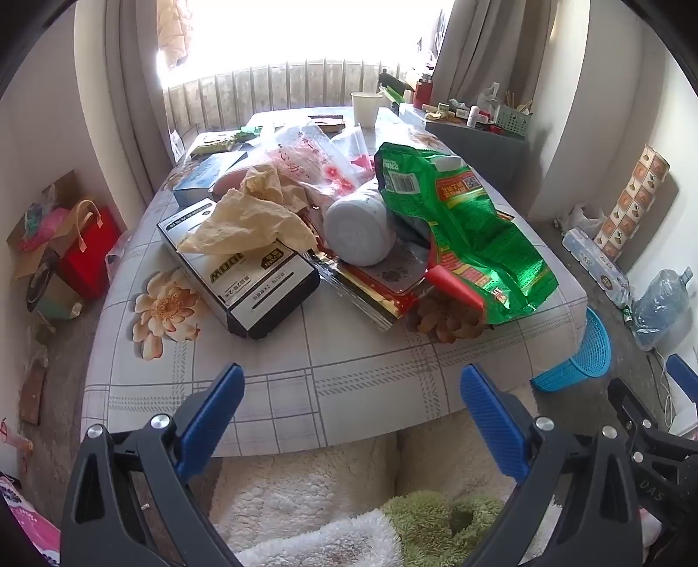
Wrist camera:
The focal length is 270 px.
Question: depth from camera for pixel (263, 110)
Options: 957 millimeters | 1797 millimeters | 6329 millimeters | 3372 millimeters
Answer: 1797 millimeters

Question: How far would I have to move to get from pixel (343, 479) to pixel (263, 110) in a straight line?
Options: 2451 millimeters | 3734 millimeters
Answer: 2451 millimeters

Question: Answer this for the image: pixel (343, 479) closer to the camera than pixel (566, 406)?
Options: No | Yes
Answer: Yes

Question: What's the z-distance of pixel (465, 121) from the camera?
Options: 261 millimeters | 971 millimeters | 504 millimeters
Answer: 971 millimeters

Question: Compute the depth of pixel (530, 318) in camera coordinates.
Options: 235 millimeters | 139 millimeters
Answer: 235 millimeters

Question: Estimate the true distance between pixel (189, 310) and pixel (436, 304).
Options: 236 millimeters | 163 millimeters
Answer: 236 millimeters

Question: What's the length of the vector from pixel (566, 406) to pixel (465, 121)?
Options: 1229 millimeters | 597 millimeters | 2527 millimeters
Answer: 1229 millimeters

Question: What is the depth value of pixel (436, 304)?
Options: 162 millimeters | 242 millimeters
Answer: 242 millimeters

